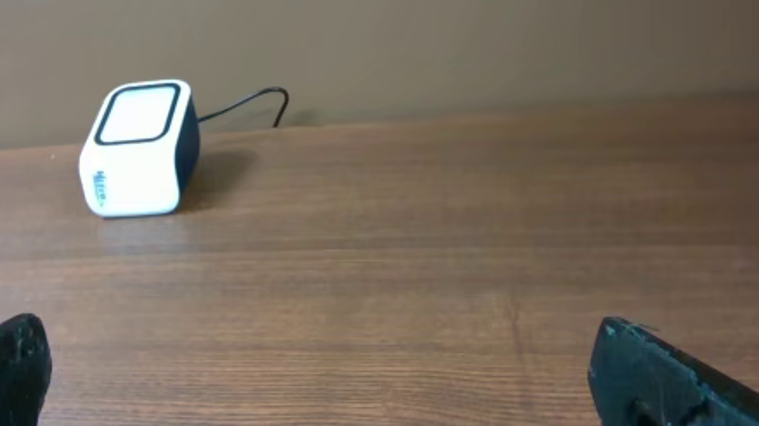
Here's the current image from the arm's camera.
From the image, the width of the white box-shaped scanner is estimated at 10 cm.
